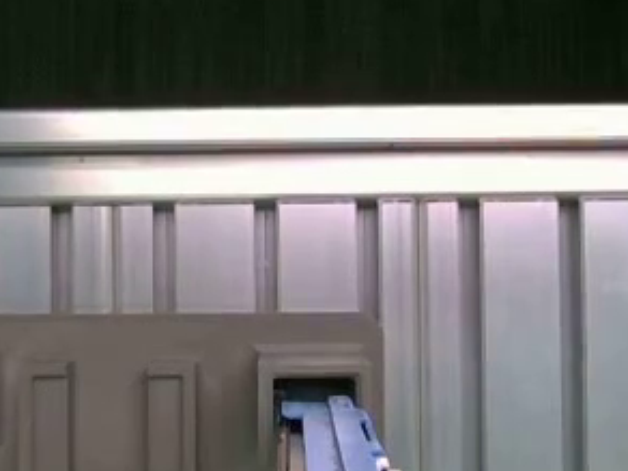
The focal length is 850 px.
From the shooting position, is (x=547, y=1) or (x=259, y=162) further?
(x=547, y=1)

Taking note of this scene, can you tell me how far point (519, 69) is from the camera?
117.3 cm

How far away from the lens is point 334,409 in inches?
9.15

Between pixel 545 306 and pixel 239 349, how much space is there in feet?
0.397

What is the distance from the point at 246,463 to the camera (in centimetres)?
32.1

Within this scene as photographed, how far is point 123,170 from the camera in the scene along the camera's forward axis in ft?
1.083

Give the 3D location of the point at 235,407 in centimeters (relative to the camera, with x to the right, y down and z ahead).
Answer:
(-3.0, 6.5, 32.1)

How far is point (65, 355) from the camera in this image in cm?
31.9

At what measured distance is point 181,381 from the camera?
314mm

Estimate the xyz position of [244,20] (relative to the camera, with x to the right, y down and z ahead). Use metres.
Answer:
(-0.095, -0.291, 1.152)

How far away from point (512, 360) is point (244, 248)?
0.114 metres

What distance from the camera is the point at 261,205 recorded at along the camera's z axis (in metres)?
0.333

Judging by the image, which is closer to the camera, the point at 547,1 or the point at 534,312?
the point at 534,312

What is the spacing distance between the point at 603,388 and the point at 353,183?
5.01 inches

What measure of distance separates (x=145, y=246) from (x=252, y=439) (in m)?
0.085

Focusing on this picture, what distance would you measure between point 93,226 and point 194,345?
0.200 ft

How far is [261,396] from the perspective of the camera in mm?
300

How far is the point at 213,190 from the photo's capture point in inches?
13.04

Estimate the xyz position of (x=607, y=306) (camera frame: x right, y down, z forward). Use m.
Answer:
(0.116, 0.028, 0.339)

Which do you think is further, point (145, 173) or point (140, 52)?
point (140, 52)

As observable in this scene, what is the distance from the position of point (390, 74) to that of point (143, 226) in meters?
0.877
